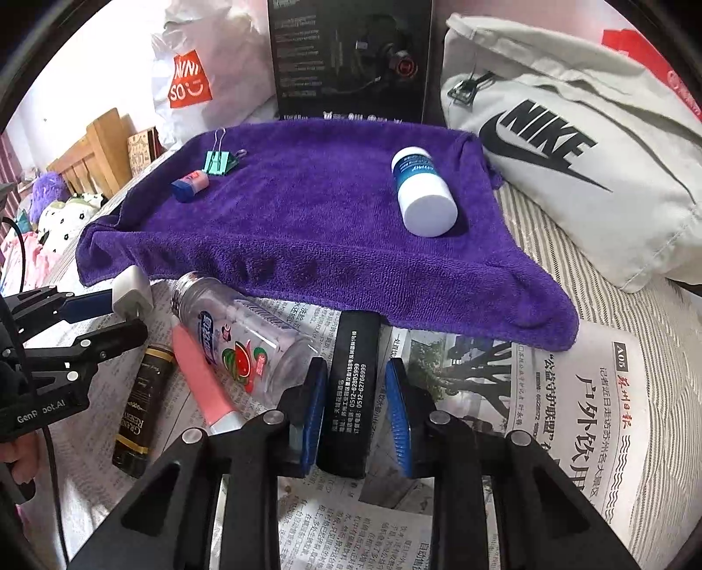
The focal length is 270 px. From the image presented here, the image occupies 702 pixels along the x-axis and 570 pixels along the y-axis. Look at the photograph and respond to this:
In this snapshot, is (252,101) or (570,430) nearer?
(570,430)

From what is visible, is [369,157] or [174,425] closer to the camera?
[174,425]

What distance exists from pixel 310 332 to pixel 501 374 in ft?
0.338

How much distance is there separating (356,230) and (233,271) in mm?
85

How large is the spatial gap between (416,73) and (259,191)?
234mm

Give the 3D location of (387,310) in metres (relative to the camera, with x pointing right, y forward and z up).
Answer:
(0.015, 0.134, -0.006)

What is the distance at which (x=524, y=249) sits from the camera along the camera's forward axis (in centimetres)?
18.1

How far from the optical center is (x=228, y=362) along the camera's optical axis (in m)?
0.106

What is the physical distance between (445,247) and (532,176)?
133mm

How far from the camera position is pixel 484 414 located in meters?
0.111

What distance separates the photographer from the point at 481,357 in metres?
0.128

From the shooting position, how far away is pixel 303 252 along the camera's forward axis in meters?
0.124

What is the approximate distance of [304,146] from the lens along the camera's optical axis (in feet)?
0.860

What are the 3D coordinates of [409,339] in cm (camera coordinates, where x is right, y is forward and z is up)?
(2.7, 13.6, -2.1)

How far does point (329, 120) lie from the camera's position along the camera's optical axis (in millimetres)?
247

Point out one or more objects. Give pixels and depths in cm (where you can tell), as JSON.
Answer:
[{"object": "pink tube", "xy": [202, 377], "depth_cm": 11.1}, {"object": "grey Nike bag", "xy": [571, 144]}, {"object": "dark tube", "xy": [140, 411], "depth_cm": 9.8}, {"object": "purple towel", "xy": [307, 219], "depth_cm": 18.8}, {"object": "black rectangular box", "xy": [351, 386], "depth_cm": 11.2}, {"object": "clear bottle", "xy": [245, 337]}]

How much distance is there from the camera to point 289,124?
0.829 feet

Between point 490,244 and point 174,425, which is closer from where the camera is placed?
point 174,425
